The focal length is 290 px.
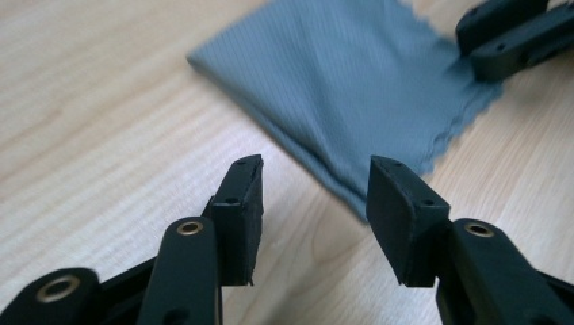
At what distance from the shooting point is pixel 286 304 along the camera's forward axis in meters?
0.102

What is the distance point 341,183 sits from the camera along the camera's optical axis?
123 millimetres

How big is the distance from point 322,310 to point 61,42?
0.183 meters

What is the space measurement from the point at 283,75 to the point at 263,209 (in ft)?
0.221

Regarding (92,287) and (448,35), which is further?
(448,35)

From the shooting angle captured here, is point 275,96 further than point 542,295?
Yes

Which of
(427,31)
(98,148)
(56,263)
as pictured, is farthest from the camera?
(427,31)

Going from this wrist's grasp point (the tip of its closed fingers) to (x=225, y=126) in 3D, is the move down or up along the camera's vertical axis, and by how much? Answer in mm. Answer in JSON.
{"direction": "up", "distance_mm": 24}

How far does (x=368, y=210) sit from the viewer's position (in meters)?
0.102

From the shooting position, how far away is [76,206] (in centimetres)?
11.4

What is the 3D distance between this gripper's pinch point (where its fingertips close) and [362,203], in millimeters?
23

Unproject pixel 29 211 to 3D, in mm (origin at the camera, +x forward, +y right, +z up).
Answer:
(112, -99, -19)

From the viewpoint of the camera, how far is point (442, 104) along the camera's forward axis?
14.7 cm

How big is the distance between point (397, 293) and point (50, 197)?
0.138 m

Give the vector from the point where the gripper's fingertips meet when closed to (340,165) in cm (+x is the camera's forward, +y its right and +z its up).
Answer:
(0.8, 1.2, 0.6)

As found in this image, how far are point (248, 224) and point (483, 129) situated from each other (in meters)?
0.131

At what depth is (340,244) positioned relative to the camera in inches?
4.46

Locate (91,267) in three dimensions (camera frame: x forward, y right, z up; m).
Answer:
(0.104, -0.070, -0.037)

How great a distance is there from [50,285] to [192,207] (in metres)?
0.063

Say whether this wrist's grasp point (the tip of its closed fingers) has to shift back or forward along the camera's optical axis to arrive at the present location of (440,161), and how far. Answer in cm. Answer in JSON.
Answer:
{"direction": "forward", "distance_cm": 2.0}

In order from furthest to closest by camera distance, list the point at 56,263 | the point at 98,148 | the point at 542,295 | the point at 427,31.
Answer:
the point at 427,31, the point at 98,148, the point at 56,263, the point at 542,295

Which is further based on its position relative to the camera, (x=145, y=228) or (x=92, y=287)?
(x=145, y=228)

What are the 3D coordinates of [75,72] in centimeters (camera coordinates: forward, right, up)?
(14.5, -10.6, 4.5)

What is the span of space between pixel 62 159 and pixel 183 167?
0.051 meters

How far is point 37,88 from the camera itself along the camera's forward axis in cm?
13.9

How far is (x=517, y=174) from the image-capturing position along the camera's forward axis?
5.24 inches

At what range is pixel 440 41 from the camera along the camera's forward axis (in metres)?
0.167
